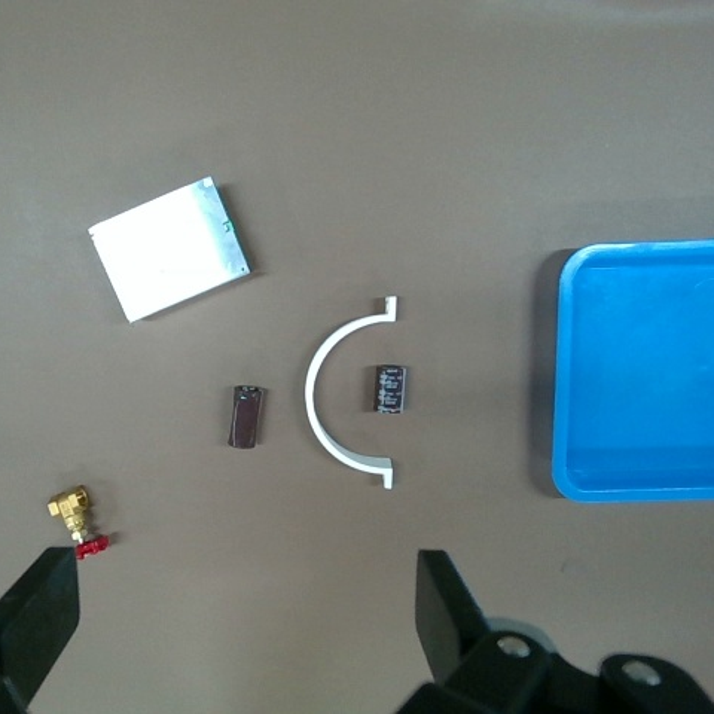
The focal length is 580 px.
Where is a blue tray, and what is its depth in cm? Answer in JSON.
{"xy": [653, 420], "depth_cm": 60.7}
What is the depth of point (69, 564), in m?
0.145
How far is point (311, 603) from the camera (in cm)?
65.1
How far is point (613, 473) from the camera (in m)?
0.610
